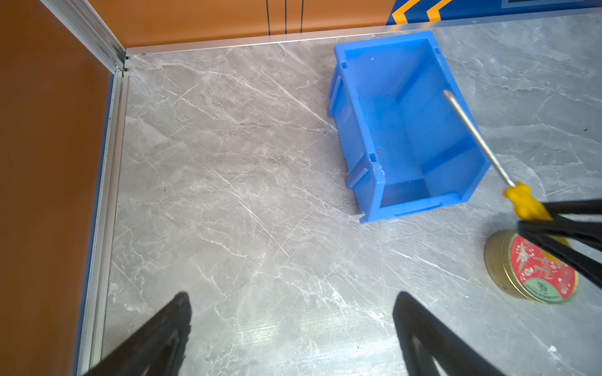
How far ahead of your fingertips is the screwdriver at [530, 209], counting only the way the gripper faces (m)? 0.089 meters ahead.
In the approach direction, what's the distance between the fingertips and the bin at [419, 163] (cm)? The bin at [419, 163] is 29.4 centimeters ahead.
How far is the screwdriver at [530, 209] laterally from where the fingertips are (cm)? Estimate: 20.4 centimeters right.
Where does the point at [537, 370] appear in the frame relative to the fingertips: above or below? In the frame, the point at [537, 370] is below the fingertips.
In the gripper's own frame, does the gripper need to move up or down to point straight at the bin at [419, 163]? You'd move down.
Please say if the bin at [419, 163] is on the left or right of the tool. Right, I think.
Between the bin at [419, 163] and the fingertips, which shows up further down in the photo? The fingertips are further down in the photo.
